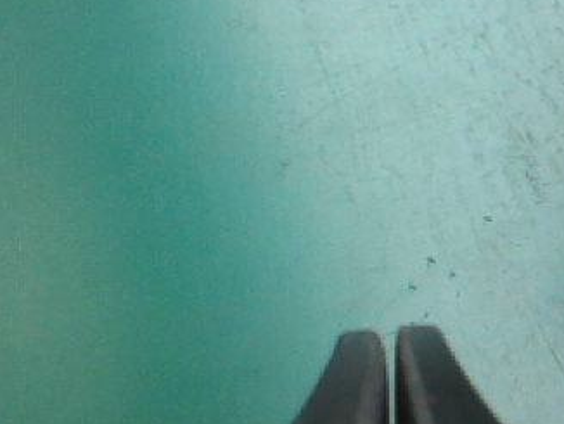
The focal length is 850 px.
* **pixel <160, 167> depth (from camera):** 38.9 cm
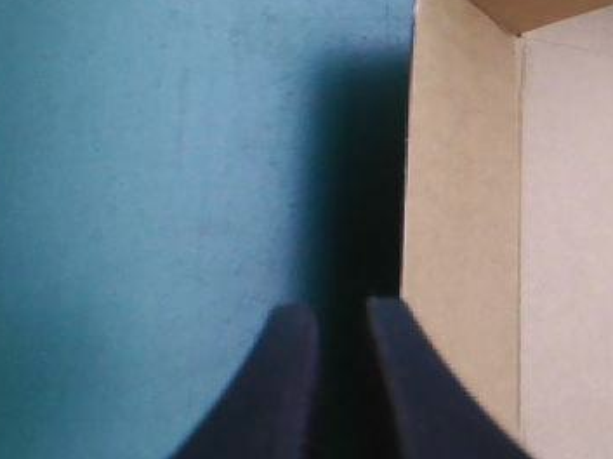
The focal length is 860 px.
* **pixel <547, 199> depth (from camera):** 38.5 cm
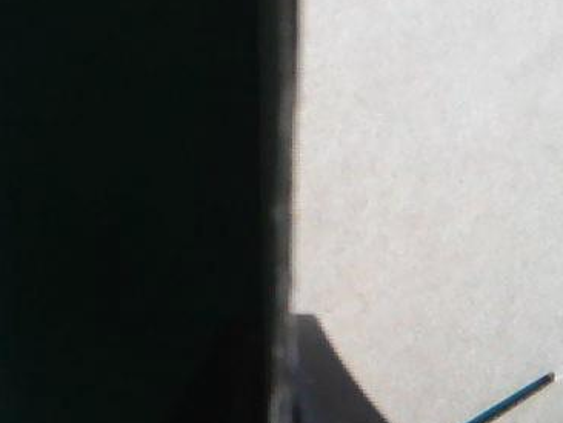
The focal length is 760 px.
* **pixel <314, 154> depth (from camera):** 17.9 cm
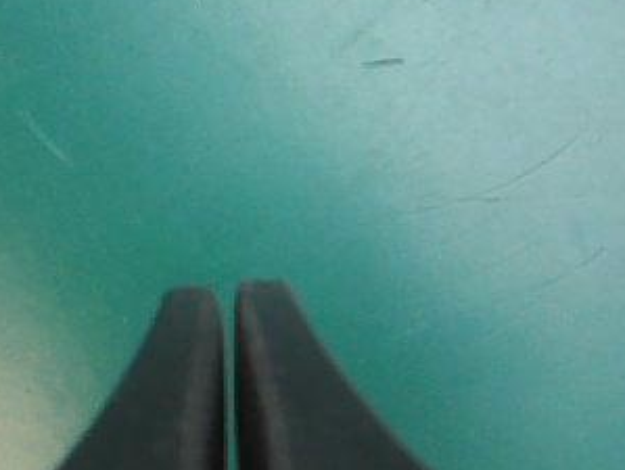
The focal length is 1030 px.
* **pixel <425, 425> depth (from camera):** 25.5 cm
